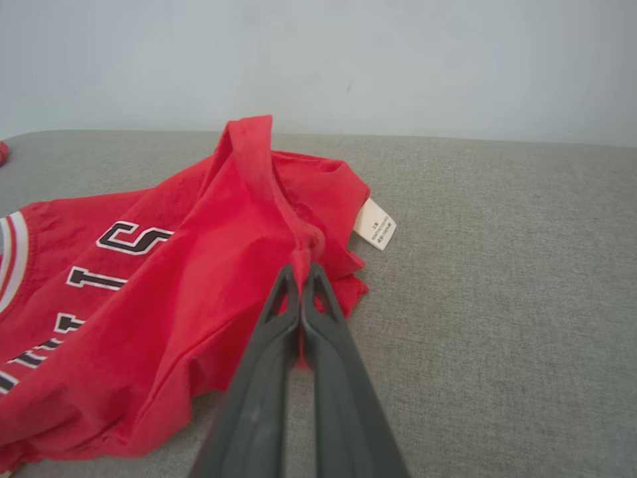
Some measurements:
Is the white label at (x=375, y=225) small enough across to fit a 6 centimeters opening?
Yes.

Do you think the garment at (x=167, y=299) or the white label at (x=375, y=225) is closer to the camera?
The garment.

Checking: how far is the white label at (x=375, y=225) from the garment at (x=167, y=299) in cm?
About 13.9 centimeters.

